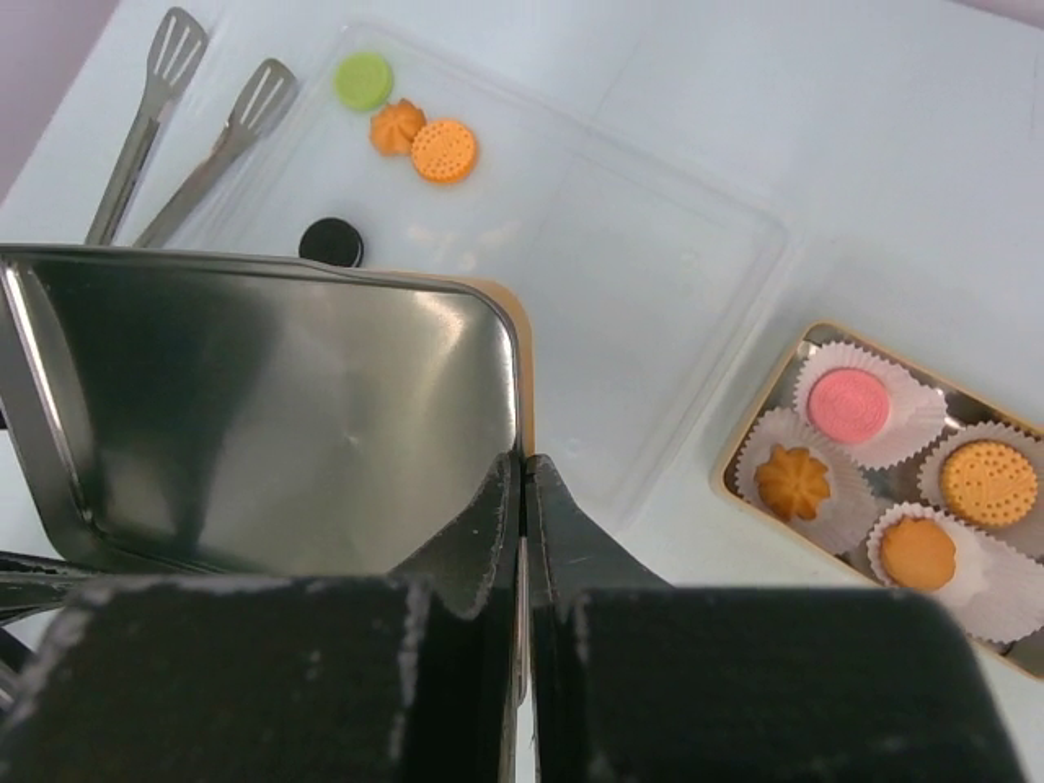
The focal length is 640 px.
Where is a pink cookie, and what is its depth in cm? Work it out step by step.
Position in the image: (850, 406)
Edges: (808, 406), (889, 406)
Apparent size = 889 - 808 = 81 px
Real size: about 4.6 cm
Distance = focal length * real size / apparent size = 640 * 4.6 / 81 = 36.3 cm
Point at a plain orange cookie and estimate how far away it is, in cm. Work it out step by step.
Position in the image: (444, 154)
Edges: (411, 151), (477, 151)
Apparent size = 477 - 411 = 66 px
Real size: about 4.7 cm
Distance = focal length * real size / apparent size = 640 * 4.7 / 66 = 45.6 cm
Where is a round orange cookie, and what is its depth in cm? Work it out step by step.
Position in the image: (987, 480)
Edges: (970, 520), (1007, 446)
Apparent size = sqrt((1007 - 970)^2 + (520 - 446)^2) = 83 px
Real size: about 4.7 cm
Distance = focal length * real size / apparent size = 640 * 4.7 / 83 = 36.2 cm
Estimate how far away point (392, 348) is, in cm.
16.6
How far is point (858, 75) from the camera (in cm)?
41.9
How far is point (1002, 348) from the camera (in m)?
0.379
